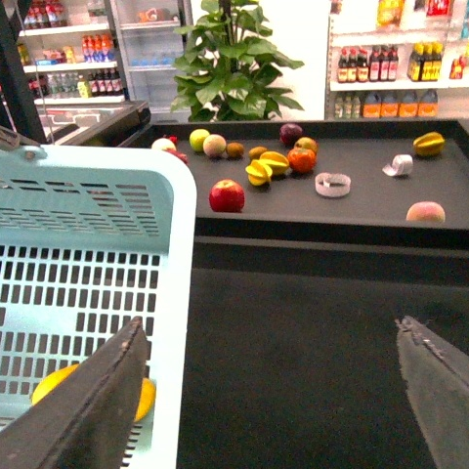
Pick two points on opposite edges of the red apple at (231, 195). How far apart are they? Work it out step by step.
Physical size ≈ 9.8 cm
Edge pixels: (208, 195), (244, 195)
Size in pixels = 244 − 208 = 36 px
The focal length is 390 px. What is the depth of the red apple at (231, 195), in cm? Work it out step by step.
Depth = focal length × physical size / size in pixels = 390 × 9.8 / 36 = 106.2 cm
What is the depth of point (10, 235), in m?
0.49
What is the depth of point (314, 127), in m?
1.49
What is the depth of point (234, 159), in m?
1.40
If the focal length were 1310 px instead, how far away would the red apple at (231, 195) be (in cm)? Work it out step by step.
Depth = focal length × physical size / size in pixels = 1310 × 9.8 / 36 = 356.6 cm
